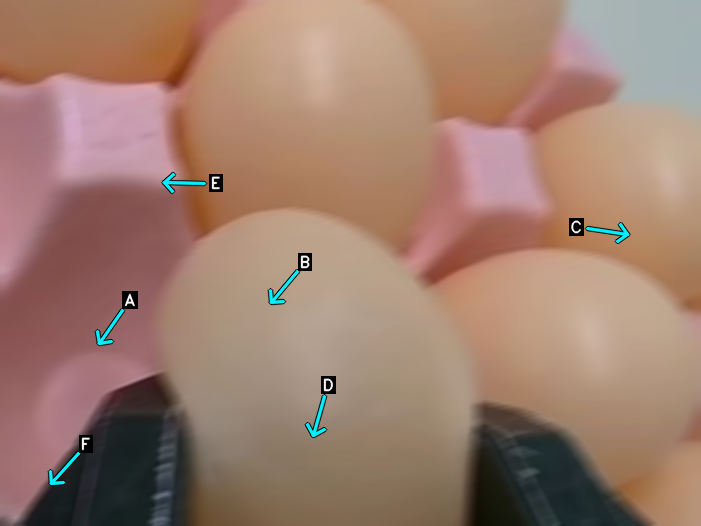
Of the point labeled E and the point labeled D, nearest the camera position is the point labeled D.
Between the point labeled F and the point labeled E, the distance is 5 centimeters.
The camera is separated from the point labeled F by 7 centimeters.
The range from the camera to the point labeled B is 9 centimeters.
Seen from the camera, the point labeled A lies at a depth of 12 centimeters.
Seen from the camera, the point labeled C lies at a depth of 15 centimeters.
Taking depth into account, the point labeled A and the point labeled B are 5 centimeters apart.
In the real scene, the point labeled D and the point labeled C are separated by 9 centimeters, point to point.
